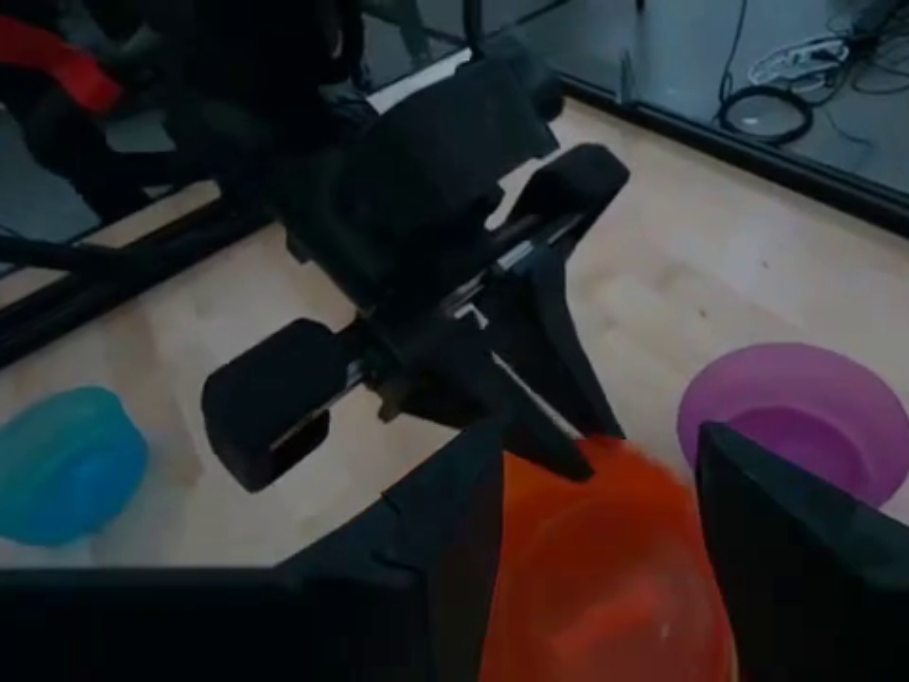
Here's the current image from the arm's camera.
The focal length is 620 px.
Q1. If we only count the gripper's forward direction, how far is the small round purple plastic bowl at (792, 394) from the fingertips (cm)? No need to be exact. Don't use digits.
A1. Twenty-five centimetres

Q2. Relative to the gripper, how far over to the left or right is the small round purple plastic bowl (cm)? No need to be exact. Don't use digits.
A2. Fifteen centimetres right

